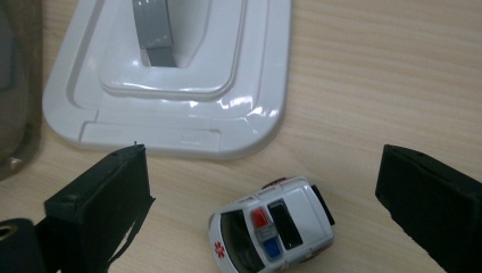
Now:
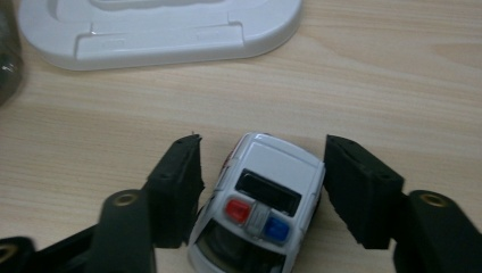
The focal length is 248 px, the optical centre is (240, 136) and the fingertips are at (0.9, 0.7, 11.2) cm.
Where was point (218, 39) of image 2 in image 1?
[198, 144]
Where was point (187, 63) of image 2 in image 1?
[171, 155]
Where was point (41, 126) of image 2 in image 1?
[45, 195]
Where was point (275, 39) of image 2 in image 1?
[248, 150]
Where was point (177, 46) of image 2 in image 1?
[163, 144]
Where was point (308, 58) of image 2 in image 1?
[278, 169]
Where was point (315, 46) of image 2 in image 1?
[287, 156]
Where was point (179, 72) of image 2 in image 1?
[162, 163]
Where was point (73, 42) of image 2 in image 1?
[80, 127]
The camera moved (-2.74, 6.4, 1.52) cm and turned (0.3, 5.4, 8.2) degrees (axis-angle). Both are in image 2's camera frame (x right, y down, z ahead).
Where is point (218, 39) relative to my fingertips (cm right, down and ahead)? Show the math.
In image 1: (198, 144)
Lens distortion: small
With the camera's turn undone = (198, 144) rotated by (-0.3, -5.4, -8.2) degrees = (175, 153)
Disparity in y = 153 - 39 = 114 px
Pixels from centre = 153 - 136 = 17 px
Depth = (focal length · move down - pixels from centre · move ahead) / disparity = (248 · 6.4 - 17 · 1.52) / 114 = (1587.2 - 25.84) / 114 = 1561.36 / 114 = 13.7 cm
Right of the camera = (x - centre x) · depth / focal length = (218 - 240) · 13.7 / 248 = -1.2 cm
Down from the camera = (y - centre y) · depth / focal length = (39 - 136) · 13.7 / 248 = -5.4 cm
From the fingertips = (right, down, depth) - fingertips = (-1.2, -5.4, 13.7) - (0.9, 0.7, 11.2) = (-2.1, -6.1, 2.5) cm
If I closed now, would that point be between the fingertips? no
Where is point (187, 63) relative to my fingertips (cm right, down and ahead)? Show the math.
In image 1: (171, 155)
Lens distortion: small
With the camera's turn undone = (171, 155) rotated by (-0.3, -5.4, -8.2) degrees = (149, 169)
Disparity in y = 169 - 63 = 106 px
Pixels from centre = 169 - 136 = 33 px
Depth = (focal length · move down - pixels from centre · move ahead) / disparity = (248 · 6.4 - 33 · 1.52) / 106 = (1587.2 - 50.16) / 106 = 1537.04 / 106 = 14.5 cm
Right of the camera = (x - centre x) · depth / focal length = (187 - 240) · 14.5 / 248 = -3.1 cm
Down from the camera = (y - centre y) · depth / focal length = (63 - 136) · 14.5 / 248 = -4.3 cm
From the fingertips = (right, down, depth) - fingertips = (-3.1, -4.3, 14.5) - (0.9, 0.7, 11.2) = (-4.0, -5.0, 3.3) cm
If I closed now, would that point be between the fingertips? no
